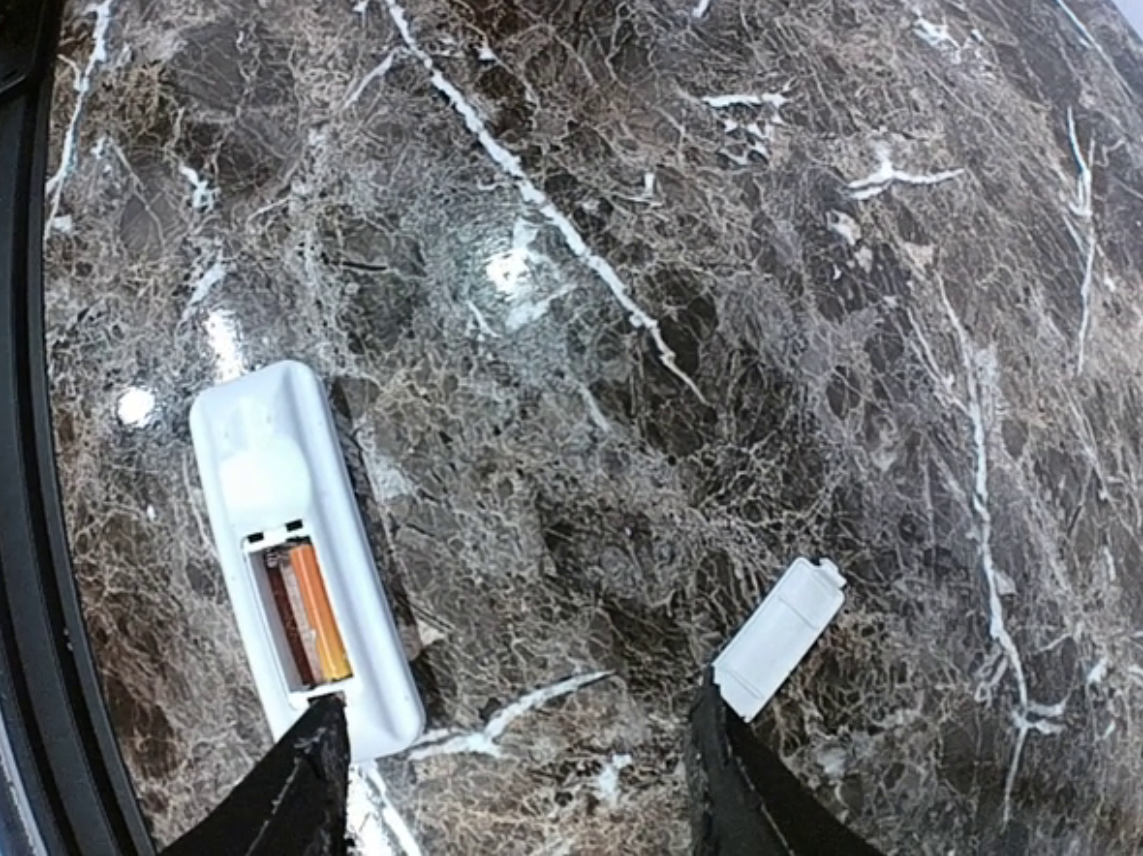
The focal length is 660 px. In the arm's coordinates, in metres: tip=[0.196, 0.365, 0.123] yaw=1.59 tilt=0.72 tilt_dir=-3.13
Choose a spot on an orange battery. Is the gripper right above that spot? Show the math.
Orange battery: pixel (324, 632)
Going straight down, the gripper lands at: (514, 650)
Offset right in the picture: about -0.058 m
Offset up in the picture: about 0.006 m
Picture right, in the arm's axes = (cos(yaw), sin(yaw)) = (cos(1.59), sin(1.59)) = (-0.019, 1.000)
Picture up, in the arm's axes = (-sin(yaw), cos(yaw)) = (-1.000, -0.019)
Move = offset right * picture right + offset up * picture up = -0.058 * (-0.019, 1.000) + 0.006 * (-1.000, -0.019) = (-0.005, -0.058) m
New position = tip + move = (0.196, 0.365) + (-0.005, -0.058) = (0.191, 0.307) m
Length of the move = sqrt((-0.005)^2 + (-0.058)^2) = 0.058 m
Lined up (within 0.02 m)? 0.058 >= 0.02, so no
